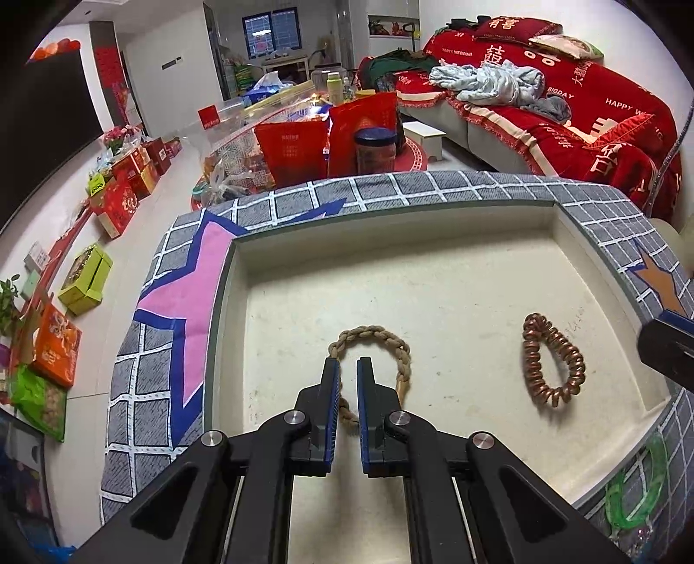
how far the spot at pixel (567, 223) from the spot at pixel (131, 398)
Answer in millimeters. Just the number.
395
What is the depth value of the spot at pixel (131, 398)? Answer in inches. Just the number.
5
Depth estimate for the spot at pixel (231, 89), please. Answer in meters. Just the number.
3.53
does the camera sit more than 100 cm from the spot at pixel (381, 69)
yes
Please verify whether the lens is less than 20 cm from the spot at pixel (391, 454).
yes
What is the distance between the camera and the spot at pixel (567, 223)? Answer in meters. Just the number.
0.18
